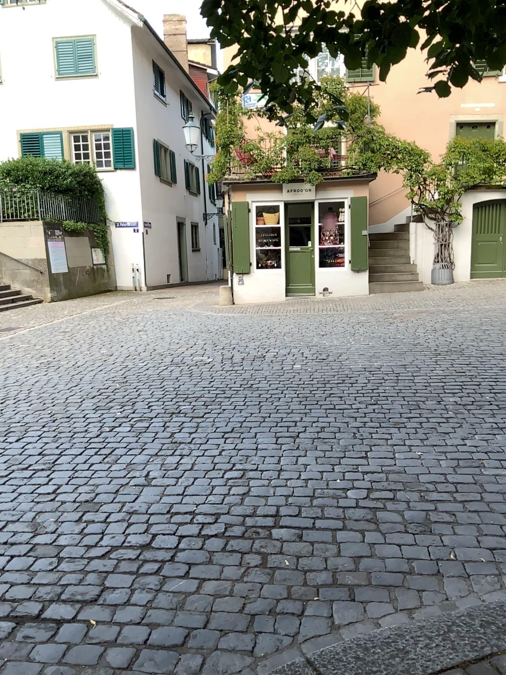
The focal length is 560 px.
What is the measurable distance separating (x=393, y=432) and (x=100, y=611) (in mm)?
2712

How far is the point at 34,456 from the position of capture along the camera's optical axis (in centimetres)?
429

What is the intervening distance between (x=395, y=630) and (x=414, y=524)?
3.32ft

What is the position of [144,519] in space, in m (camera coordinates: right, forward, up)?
(-0.63, 3.26, -1.07)

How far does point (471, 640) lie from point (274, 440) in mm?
2476

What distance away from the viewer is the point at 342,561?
277 centimetres

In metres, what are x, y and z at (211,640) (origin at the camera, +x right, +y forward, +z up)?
(-0.17, 2.25, -1.22)

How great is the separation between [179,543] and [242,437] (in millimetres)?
1582

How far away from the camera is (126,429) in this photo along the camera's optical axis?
4789 mm

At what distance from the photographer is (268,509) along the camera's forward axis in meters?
3.34

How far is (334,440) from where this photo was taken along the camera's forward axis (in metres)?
4.37

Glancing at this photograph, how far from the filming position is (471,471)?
3695mm

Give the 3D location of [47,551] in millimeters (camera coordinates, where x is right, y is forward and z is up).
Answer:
(-1097, 2973, -1144)

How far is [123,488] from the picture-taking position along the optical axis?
3.69m

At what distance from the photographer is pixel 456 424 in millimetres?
4535

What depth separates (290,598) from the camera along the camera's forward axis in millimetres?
2492
